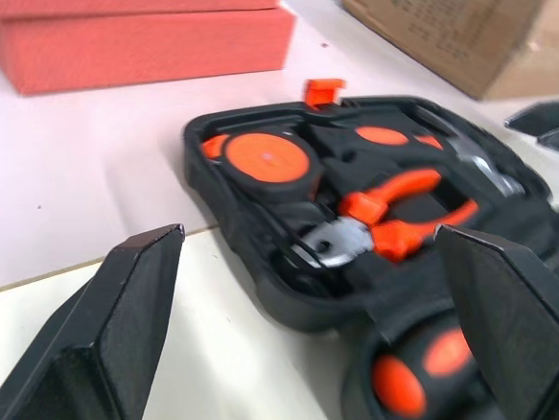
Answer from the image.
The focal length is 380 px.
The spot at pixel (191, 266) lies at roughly 0.174m from the camera.
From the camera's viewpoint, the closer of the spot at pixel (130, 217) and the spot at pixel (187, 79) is the spot at pixel (130, 217).
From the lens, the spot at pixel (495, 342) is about 0.076m away.
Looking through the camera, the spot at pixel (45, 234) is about 0.170m away.
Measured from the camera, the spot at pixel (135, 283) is 0.071m away.
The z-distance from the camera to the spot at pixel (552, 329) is 0.061m.
